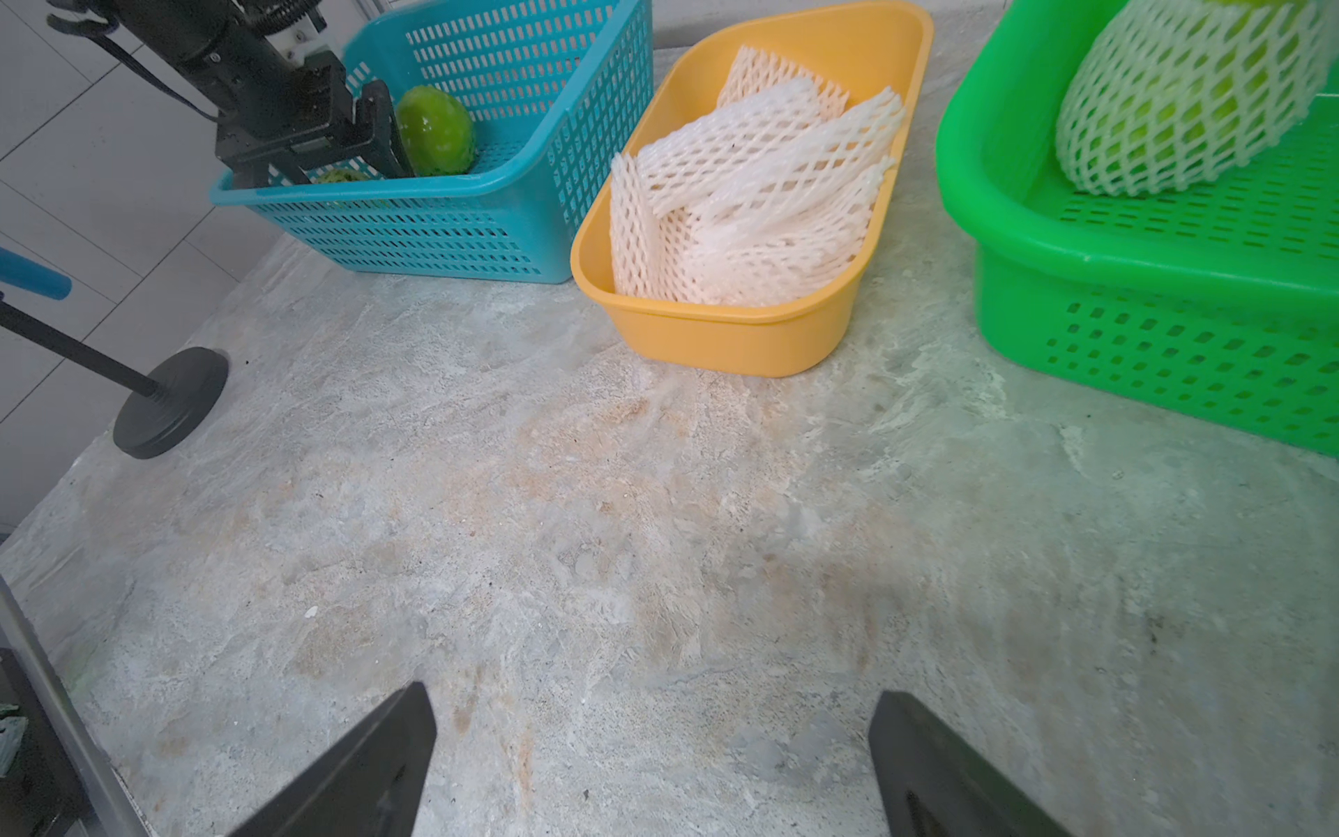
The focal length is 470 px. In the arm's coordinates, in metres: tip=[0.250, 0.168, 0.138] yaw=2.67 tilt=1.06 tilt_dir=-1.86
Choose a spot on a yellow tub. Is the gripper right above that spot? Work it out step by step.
Yellow tub: pixel (862, 44)
Spot straight below the gripper: (743, 740)
Error right in the picture ≈ 0.122 m
Error up in the picture ≈ 0.370 m
Picture right, in the arm's axes = (cos(yaw), sin(yaw)) = (cos(2.67), sin(2.67)) = (-0.891, 0.454)
Picture up, in the arm's axes = (-sin(yaw), cos(yaw)) = (-0.454, -0.891)
Move = error right × picture right + error up × picture up = 0.122 × (-0.891, 0.454) + 0.370 × (-0.454, -0.891) = (-0.277, -0.274) m
Goal = tip + move = (0.250, 0.168) + (-0.277, -0.274) = (-0.027, -0.106) m
Distance to move = √((-0.277)² + (-0.274)²) = 0.390 m
Lined up (within 0.02 m)? 0.390 ≥ 0.02, so no
